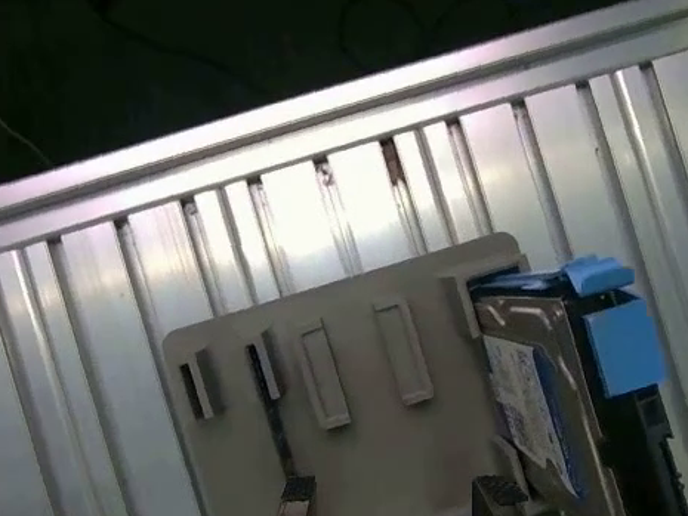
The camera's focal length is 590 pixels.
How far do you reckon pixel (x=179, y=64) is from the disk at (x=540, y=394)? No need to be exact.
They're about 1147 millimeters apart.

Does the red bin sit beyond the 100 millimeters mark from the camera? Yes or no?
This photo doesn't show any red bin.

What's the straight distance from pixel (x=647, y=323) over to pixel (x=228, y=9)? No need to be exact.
Roughly 1195 millimeters.

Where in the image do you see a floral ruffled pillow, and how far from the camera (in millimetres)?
The camera can't see the floral ruffled pillow from here.

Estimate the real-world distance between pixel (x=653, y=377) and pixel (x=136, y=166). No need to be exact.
roughly 286 millimeters

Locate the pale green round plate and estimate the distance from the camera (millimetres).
I can't find the pale green round plate in this picture.

